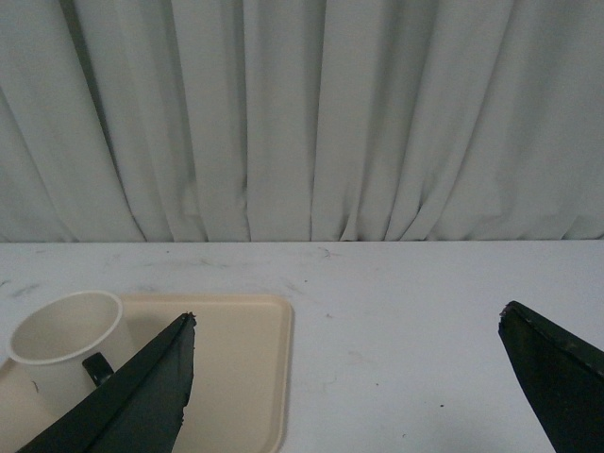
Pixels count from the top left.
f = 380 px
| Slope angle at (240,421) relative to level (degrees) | 1 degree |
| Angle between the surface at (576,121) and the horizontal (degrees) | 84 degrees |
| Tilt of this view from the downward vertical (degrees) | 60 degrees |
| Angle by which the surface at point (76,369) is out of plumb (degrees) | 5 degrees |
